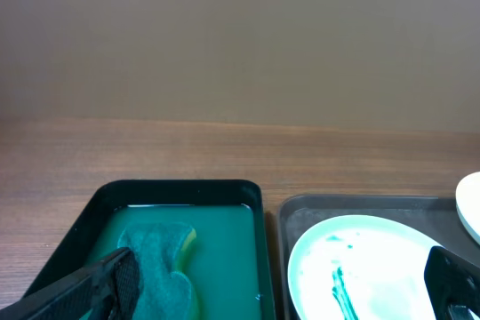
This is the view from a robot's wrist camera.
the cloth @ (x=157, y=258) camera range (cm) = 25.6
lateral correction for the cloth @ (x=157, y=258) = left
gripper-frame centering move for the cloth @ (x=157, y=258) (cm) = left: 11.1, down: 11.9
